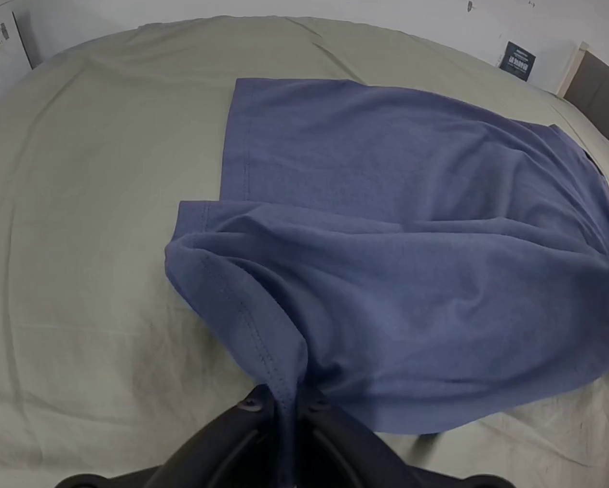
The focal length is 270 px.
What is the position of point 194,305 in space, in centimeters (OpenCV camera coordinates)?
(-5.3, 2.9, 12.3)

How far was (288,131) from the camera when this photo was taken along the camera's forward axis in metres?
0.213

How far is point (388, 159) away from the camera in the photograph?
0.672 ft

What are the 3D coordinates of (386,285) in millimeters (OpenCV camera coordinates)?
(43, 21, 138)

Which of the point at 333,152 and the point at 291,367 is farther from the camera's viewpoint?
the point at 333,152

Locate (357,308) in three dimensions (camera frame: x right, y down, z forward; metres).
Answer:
(0.026, 0.031, 0.128)

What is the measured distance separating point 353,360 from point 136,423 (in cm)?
10.8

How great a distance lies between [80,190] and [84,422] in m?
0.167

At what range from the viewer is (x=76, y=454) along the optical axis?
0.243 feet

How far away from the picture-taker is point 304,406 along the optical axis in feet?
0.266

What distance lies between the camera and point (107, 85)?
0.274m

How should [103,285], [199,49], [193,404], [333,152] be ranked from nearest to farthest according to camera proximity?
[193,404] < [103,285] < [333,152] < [199,49]

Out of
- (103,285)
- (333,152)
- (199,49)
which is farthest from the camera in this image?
(199,49)

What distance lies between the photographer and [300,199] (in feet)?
0.566

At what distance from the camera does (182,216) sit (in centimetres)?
15.7

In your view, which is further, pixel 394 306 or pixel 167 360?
pixel 394 306

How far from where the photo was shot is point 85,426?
8.4 centimetres

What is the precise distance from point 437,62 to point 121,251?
0.625 metres

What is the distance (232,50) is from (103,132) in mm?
246

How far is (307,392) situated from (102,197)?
0.611ft

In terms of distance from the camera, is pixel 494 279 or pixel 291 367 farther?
pixel 494 279

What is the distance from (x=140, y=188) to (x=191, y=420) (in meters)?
0.152

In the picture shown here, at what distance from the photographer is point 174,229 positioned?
0.151m
